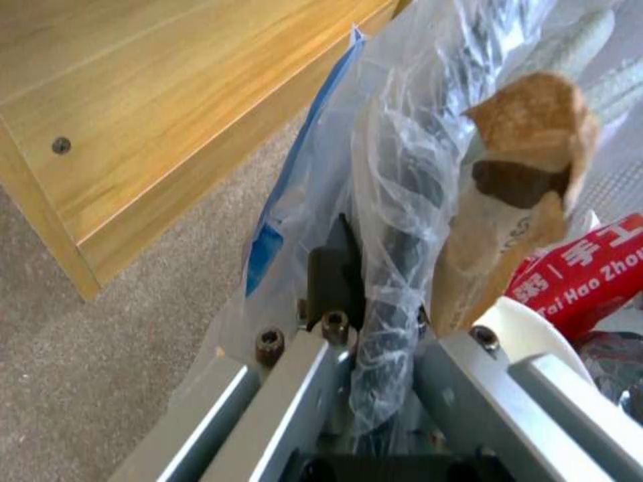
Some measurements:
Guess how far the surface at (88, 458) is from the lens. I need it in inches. Looks like 12.3 in.
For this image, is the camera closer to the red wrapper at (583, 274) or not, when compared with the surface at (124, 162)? Yep
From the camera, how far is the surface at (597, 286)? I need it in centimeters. I'd say 19.2 cm.
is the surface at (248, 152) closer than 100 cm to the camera Yep
